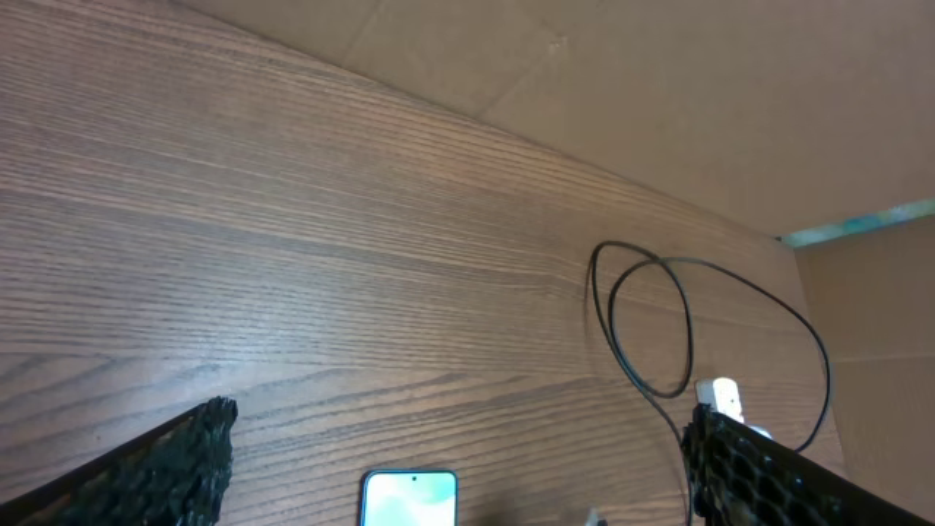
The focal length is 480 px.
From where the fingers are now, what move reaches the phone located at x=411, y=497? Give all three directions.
4.1 cm left, then 22.6 cm down, then 15.8 cm forward
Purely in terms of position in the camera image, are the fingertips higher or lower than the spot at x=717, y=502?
higher
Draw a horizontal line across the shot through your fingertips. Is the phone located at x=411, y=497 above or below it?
below
